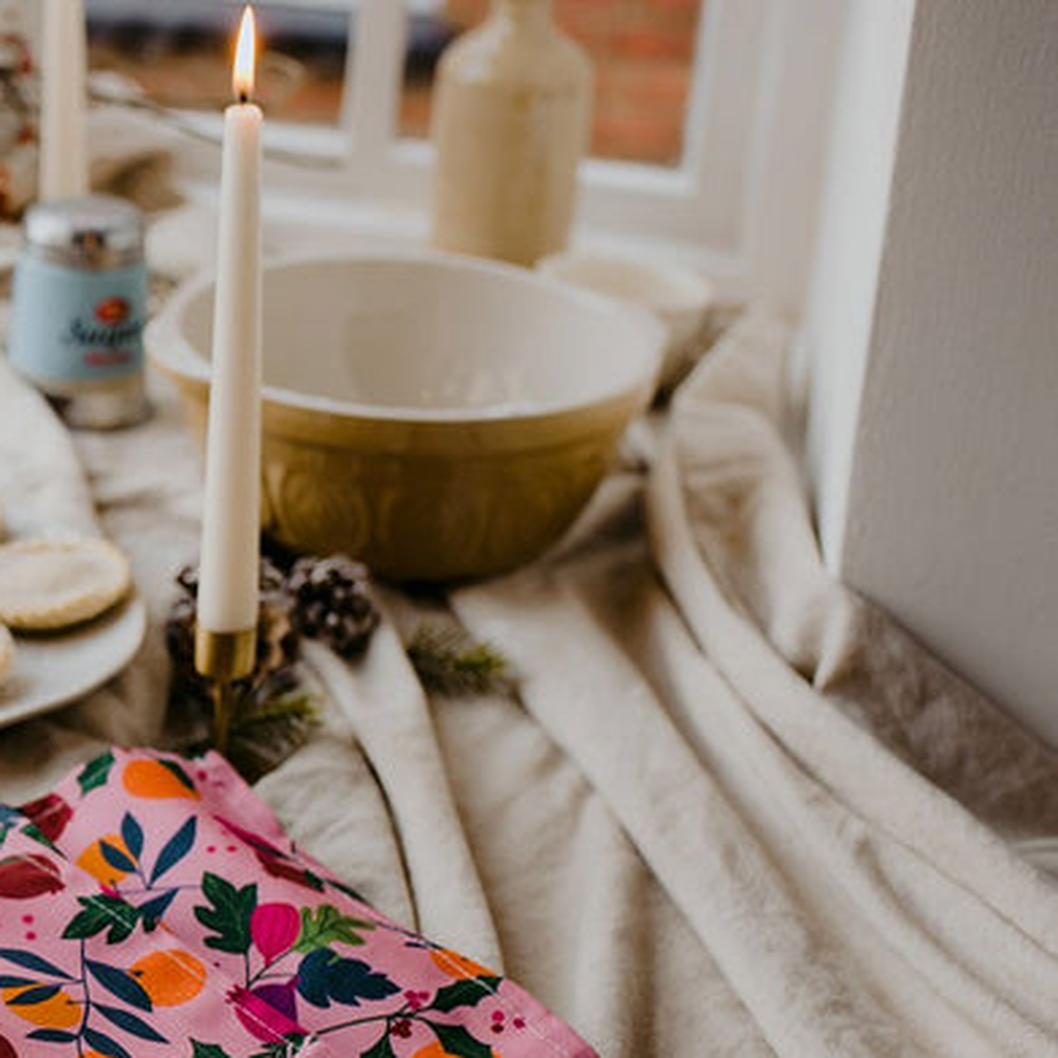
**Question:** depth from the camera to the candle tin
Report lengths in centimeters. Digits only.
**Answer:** 171

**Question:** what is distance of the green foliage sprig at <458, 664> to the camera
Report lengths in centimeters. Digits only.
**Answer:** 152

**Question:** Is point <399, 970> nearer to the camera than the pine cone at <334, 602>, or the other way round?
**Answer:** point <399, 970>

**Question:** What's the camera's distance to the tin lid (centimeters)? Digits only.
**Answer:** 168

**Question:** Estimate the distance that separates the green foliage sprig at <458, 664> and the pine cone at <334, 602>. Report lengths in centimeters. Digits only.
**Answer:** 7

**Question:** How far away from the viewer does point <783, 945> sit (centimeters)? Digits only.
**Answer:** 132

